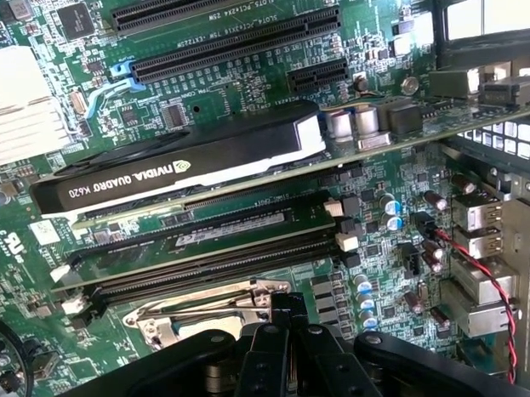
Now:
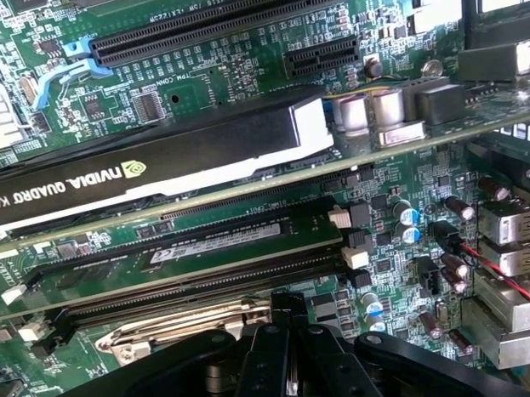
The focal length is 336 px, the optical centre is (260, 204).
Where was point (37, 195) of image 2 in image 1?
[110, 186]
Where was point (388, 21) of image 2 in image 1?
[373, 46]
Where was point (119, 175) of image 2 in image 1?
[171, 171]
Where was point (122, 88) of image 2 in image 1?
[153, 100]
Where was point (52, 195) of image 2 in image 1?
[121, 186]
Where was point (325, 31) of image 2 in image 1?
[321, 54]
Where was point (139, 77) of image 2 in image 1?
[167, 91]
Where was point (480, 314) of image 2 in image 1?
[455, 292]
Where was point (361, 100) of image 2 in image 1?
[347, 115]
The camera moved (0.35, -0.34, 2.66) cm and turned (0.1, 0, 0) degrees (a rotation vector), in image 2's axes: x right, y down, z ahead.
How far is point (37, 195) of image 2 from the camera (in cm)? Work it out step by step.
In image 1: (110, 186)
Lens distortion: small
Without the rotation = (110, 186) rotated by (-0.1, 0, 0) degrees = (110, 187)
Disparity in x = 110 - 37 = 73 px
Pixels from centre = 110 - 260 = -150 px
Depth = (focal length · move right - pixels from centre · move ahead) / disparity = (336 · 0.35 - (-150) · 2.66) / 73 = (117.6 - (-399)) / 73 = 516.6 / 73 = 7.1 cm
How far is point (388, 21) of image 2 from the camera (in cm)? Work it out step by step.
In image 1: (373, 46)
Lens distortion: small
Without the rotation = (373, 46) rotated by (-0.1, 0, 0) degrees = (373, 47)
Disparity in y = 47 - 21 = 26 px
Pixels from centre = 47 - 204 = -157 px
Depth = (focal length · move down - pixels from centre · move ahead) / disparity = (336 · (-0.34) - (-157) · 2.66) / 26 = (-114.24 - (-417.62)) / 26 = 303.38 / 26 = 11.7 cm
